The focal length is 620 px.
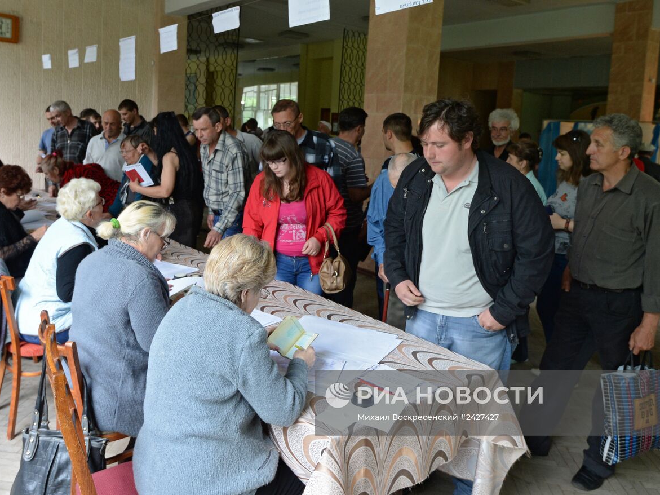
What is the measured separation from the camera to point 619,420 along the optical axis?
2575 millimetres

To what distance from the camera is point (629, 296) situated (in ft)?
8.73

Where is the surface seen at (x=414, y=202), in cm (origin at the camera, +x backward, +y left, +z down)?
(-245, -33, -18)

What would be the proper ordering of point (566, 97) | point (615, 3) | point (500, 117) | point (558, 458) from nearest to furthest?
point (558, 458)
point (500, 117)
point (615, 3)
point (566, 97)

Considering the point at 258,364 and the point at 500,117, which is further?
the point at 500,117

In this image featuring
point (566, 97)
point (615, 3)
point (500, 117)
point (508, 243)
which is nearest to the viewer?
point (508, 243)

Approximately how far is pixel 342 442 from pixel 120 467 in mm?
802

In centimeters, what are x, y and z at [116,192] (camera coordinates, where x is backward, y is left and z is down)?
(-506, 176, -46)

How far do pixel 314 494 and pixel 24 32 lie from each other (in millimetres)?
8785

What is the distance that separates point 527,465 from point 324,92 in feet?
39.8

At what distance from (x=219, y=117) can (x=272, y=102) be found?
14404 millimetres

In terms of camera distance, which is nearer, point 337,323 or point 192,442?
point 192,442

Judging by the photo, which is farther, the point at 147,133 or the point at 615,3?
the point at 615,3

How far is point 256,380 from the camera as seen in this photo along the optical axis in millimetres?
1632

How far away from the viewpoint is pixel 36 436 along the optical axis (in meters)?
1.92

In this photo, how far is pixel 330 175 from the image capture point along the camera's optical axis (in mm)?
4025

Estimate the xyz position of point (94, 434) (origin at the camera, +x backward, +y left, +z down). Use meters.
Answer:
(-2.05, 0.79, 0.63)

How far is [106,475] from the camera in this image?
6.29 feet

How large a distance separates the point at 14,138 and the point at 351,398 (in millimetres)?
8361

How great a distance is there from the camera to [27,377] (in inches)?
143

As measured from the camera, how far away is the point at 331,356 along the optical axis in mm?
2081

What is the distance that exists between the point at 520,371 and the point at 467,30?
7.56m

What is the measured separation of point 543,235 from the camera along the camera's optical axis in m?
2.26
